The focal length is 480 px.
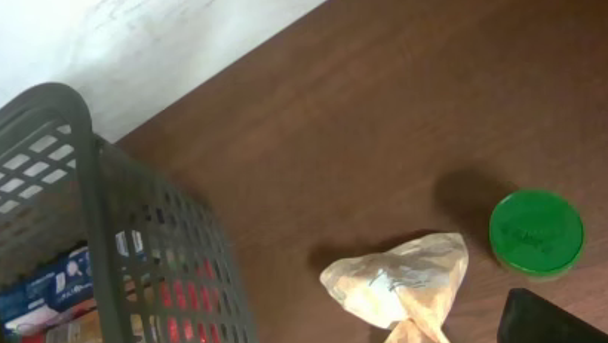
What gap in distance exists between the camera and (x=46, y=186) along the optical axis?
492 millimetres

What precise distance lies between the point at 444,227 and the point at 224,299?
23.3 cm

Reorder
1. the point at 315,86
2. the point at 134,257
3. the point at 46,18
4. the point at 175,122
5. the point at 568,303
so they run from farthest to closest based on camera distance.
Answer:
the point at 175,122 > the point at 315,86 > the point at 46,18 > the point at 568,303 > the point at 134,257

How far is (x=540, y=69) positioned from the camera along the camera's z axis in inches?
20.20

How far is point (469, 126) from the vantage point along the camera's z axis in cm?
52.4

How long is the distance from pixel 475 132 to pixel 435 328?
207mm

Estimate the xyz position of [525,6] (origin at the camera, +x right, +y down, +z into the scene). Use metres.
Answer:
(0.240, -0.180, 0.536)

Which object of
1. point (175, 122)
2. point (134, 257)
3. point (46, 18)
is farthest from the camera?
point (175, 122)

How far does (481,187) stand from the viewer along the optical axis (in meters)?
0.503

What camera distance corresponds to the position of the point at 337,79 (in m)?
0.601

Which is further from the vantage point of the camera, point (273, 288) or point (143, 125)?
point (143, 125)

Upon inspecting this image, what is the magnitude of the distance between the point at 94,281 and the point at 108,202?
64 mm

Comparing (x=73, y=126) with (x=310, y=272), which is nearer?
(x=73, y=126)

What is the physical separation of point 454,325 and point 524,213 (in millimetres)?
139

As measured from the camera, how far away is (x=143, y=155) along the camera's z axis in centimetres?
69.2

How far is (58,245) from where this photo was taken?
610 millimetres

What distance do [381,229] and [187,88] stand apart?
0.346 m

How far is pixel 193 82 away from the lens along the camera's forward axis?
0.676 m

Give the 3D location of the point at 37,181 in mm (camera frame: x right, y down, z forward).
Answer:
(-278, 11, 477)

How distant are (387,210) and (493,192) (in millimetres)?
105

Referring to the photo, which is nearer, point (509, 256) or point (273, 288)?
point (509, 256)

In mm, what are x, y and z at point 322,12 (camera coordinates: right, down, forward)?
(24, -213, 637)

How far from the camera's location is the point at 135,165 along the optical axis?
1.423 feet
